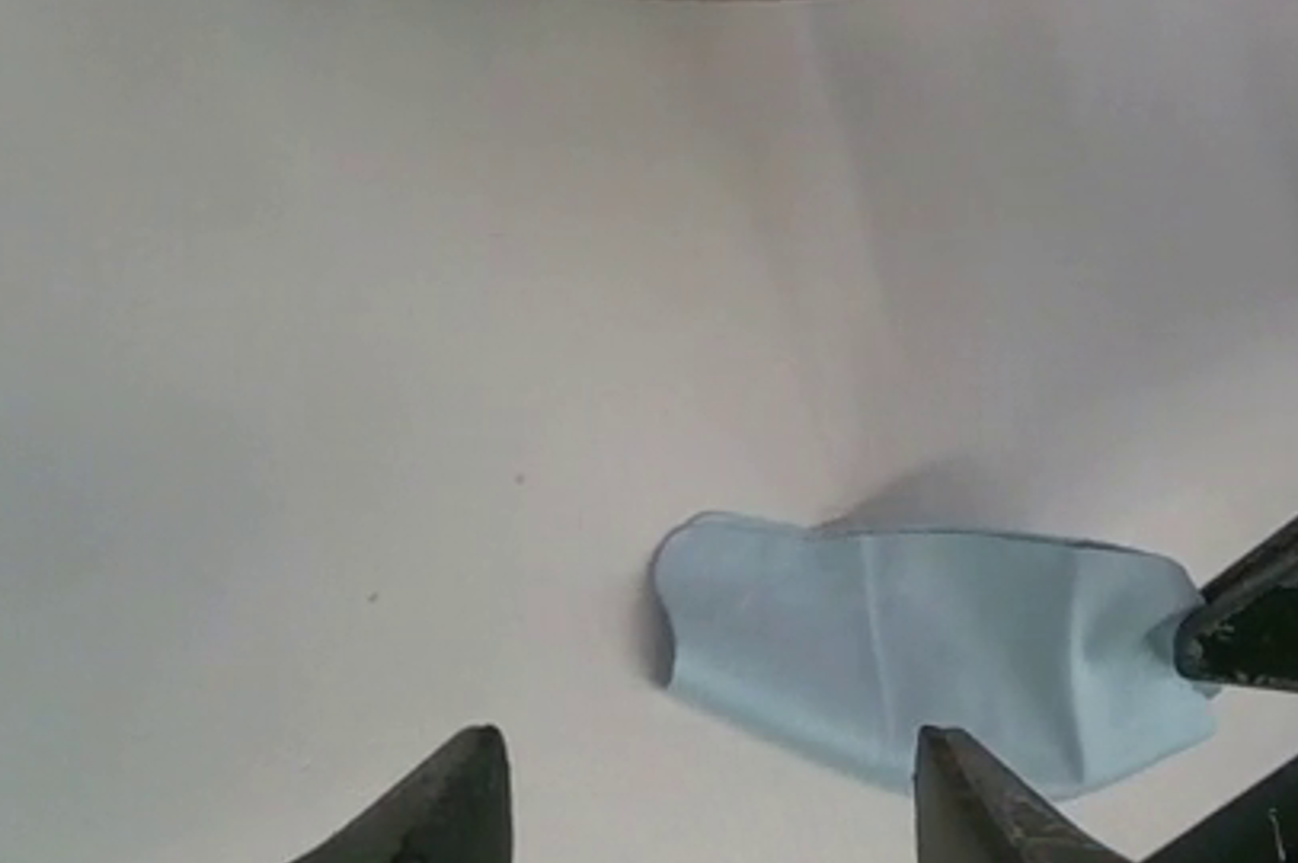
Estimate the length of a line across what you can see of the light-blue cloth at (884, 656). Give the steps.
Physical size ≈ 10.7 cm
Opposite edges: (674, 643), (1178, 675)
Size in the image = √((1178 - 674)² + (675 - 643)²) = 505 px
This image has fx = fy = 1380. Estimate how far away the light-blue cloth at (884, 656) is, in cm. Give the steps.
Depth = focal length · physical size / size in the image = 1380 · 10.7 / 505 = 29.2 cm
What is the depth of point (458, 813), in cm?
11.4
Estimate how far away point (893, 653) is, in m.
0.31
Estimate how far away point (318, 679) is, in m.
0.23
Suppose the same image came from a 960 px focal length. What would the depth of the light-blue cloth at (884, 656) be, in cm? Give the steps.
Depth = focal length · physical size / size in the image = 960 · 10.7 / 505 = 20.3 cm
